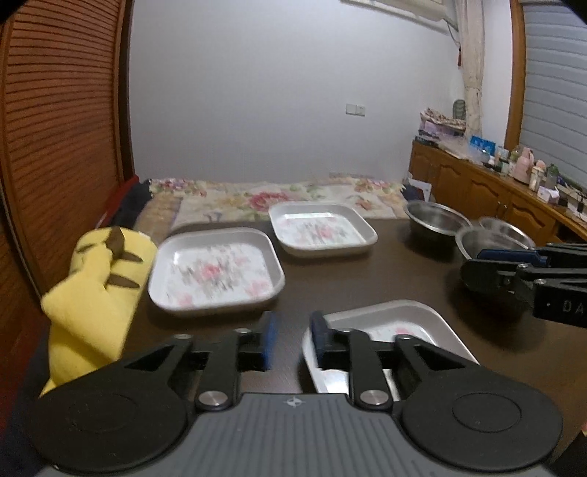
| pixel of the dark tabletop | (395,278) |
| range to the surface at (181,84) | 1.66 m |
